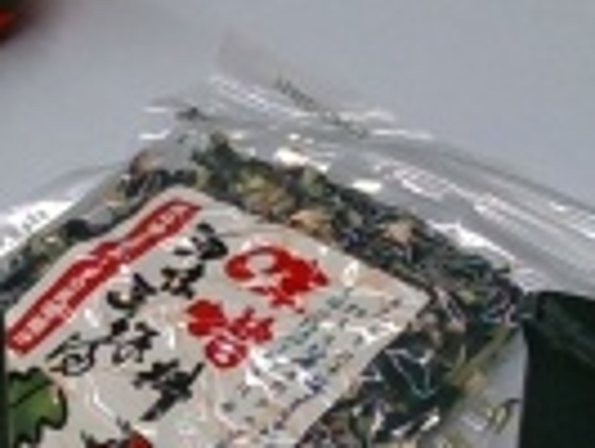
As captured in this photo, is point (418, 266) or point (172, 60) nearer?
point (418, 266)

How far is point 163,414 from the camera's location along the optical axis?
0.25 m

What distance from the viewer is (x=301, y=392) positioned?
0.25 meters

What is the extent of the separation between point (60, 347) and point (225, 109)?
133mm

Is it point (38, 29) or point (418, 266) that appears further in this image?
point (38, 29)

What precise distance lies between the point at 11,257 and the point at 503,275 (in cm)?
15.1

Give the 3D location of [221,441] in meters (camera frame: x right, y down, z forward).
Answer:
(-0.020, 0.055, 0.244)

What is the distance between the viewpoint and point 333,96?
1.238 ft

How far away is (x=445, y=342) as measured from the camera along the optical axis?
10.52 inches

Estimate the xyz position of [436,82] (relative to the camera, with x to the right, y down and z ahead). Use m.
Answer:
(0.051, -0.052, 0.380)

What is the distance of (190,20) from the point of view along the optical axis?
0.43 meters

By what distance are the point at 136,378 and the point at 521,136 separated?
0.17 m

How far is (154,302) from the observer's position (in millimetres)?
281

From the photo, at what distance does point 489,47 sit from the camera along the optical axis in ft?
1.29

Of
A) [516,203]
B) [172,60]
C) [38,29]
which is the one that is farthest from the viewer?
[38,29]

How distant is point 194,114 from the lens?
0.36 m

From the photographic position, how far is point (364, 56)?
399 millimetres

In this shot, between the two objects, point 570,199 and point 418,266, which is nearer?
point 418,266

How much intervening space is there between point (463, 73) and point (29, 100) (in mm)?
174

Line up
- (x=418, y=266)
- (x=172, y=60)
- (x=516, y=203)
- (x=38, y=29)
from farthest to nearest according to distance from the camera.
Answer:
(x=38, y=29) → (x=172, y=60) → (x=516, y=203) → (x=418, y=266)

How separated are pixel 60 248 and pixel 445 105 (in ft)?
0.50

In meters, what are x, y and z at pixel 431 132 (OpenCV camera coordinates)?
(0.046, -0.032, 0.356)
